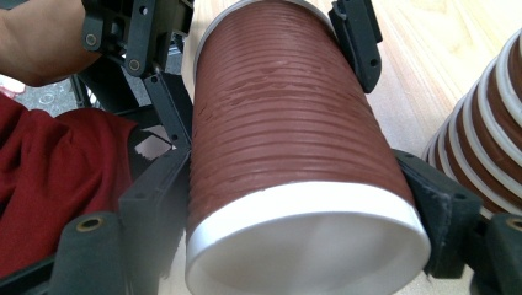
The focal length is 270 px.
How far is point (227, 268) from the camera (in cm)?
6.0
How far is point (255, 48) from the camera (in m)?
0.086
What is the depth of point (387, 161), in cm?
6.6
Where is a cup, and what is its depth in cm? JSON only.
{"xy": [289, 153], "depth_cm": 5.8}
